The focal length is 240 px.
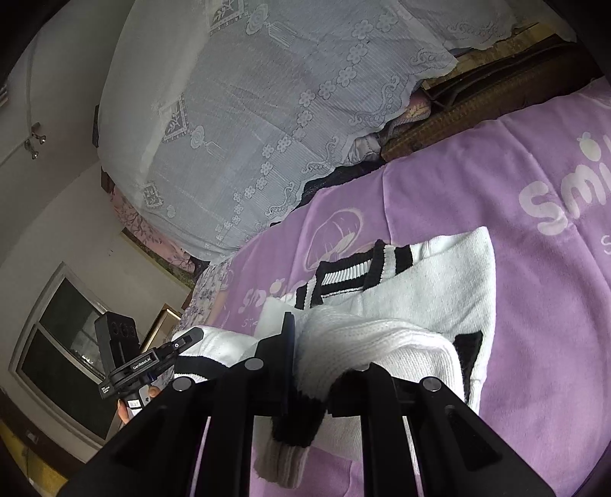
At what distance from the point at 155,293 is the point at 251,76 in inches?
69.43

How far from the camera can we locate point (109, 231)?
4.718ft

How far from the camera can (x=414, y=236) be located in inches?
11.25

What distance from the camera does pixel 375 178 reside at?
0.414 m

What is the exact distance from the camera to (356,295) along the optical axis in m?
0.306

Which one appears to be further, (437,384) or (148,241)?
(148,241)

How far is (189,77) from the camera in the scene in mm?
505

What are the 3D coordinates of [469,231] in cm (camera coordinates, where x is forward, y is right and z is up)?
(21.6, 17.9, 3.3)

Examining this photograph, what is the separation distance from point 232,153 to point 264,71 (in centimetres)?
30.5

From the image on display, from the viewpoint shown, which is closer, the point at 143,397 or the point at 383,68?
the point at 143,397

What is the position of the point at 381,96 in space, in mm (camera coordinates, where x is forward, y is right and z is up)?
(404, 160, 356)

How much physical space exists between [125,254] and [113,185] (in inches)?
22.52

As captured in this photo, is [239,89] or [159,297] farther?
[159,297]

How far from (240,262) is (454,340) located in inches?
31.41

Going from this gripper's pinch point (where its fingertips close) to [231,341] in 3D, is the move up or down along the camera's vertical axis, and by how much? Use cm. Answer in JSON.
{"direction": "down", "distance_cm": 5.5}

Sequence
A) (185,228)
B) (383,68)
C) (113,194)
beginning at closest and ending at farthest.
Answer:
(383,68), (185,228), (113,194)

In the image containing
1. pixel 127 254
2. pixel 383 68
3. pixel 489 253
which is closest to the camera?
pixel 489 253

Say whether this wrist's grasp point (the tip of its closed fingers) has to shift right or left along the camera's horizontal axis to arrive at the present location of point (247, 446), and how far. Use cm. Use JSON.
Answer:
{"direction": "left", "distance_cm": 1.7}

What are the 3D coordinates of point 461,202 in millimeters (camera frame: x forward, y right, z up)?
(234, 186, 71)

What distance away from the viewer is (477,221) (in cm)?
21.0

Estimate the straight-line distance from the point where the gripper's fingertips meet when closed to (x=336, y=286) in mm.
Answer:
228

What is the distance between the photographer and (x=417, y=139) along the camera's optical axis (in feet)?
1.443

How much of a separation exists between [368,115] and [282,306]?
17.79 inches

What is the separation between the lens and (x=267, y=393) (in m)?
0.070

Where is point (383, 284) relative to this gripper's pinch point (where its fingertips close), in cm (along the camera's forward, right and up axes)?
(13.7, 8.8, 0.9)

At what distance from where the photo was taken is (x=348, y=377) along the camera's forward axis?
78 mm

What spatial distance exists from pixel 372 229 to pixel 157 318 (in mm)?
1836
